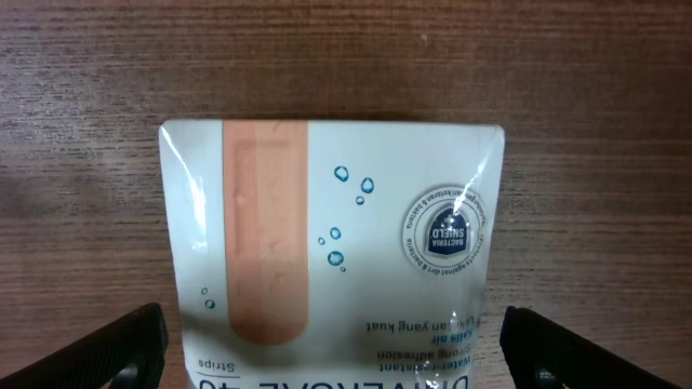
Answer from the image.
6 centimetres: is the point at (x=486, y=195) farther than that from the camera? yes
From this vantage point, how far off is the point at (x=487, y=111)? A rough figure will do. roughly 12 centimetres
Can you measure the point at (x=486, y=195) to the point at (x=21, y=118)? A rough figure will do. roughly 14 centimetres
